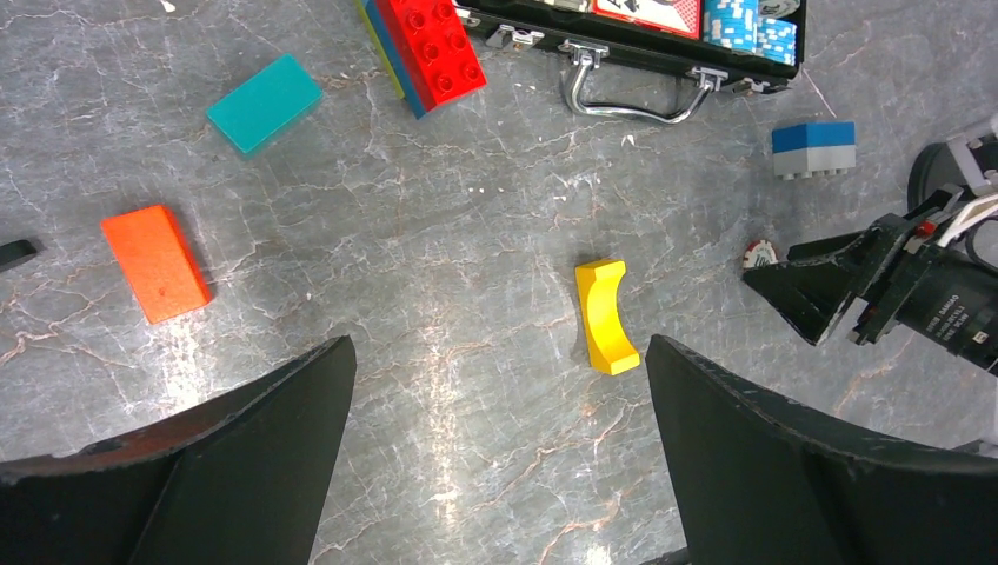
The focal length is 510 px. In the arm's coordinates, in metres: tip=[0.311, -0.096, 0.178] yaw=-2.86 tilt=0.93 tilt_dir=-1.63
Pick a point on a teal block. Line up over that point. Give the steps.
Teal block: at (261, 108)
Where the gripper would land: (385, 308)
Error right in the picture ≈ -0.065 m
Error up in the picture ≈ 0.101 m
Picture right, in the arm's axes = (cos(yaw), sin(yaw)) = (cos(-2.86), sin(-2.86)) = (-0.961, -0.278)
Picture up, in the arm's axes = (-sin(yaw), cos(yaw)) = (0.278, -0.961)
Move = error right × picture right + error up × picture up = -0.065 × (-0.961, -0.278) + 0.101 × (0.278, -0.961) = (0.091, -0.079) m
Target = tip + move = (0.311, -0.096) + (0.091, -0.079) = (0.402, -0.175) m
Length of the move = √(0.091² + (-0.079)²) = 0.121 m
Lined up before moving (within 0.02 m)? 0.121 ≥ 0.02, so no
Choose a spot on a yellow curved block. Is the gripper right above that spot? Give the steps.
Yellow curved block: at (614, 358)
Where the gripper would land: (385, 308)
Error right in the picture ≈ 0.152 m
Error up in the picture ≈ -0.038 m
Picture right, in the arm's axes = (cos(yaw), sin(yaw)) = (cos(-2.86), sin(-2.86)) = (-0.961, -0.278)
Picture up, in the arm's axes = (-sin(yaw), cos(yaw)) = (0.278, -0.961)
Move = error right × picture right + error up × picture up = 0.152 × (-0.961, -0.278) + (-0.038) × (0.278, -0.961) = (-0.157, -0.006) m
Target = tip + move = (0.311, -0.096) + (-0.157, -0.006) = (0.154, -0.102) m
Length of the move = √((-0.157)² + (-0.006)²) = 0.157 m
Lined up (within 0.02 m)? 0.157 ≥ 0.02, so no
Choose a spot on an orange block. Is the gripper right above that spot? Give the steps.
Orange block: at (144, 234)
Where the gripper would land: (385, 308)
Error right in the picture ≈ -0.114 m
Error up in the picture ≈ 0.039 m
Picture right, in the arm's axes = (cos(yaw), sin(yaw)) = (cos(-2.86), sin(-2.86)) = (-0.961, -0.278)
Picture up, in the arm's axes = (-sin(yaw), cos(yaw)) = (0.278, -0.961)
Move = error right × picture right + error up × picture up = -0.114 × (-0.961, -0.278) + 0.039 × (0.278, -0.961) = (0.120, -0.006) m
Target = tip + move = (0.311, -0.096) + (0.120, -0.006) = (0.431, -0.102) m
Length of the move = √(0.120² + (-0.006)²) = 0.120 m
Lined up (within 0.02 m)? 0.120 ≥ 0.02, so no
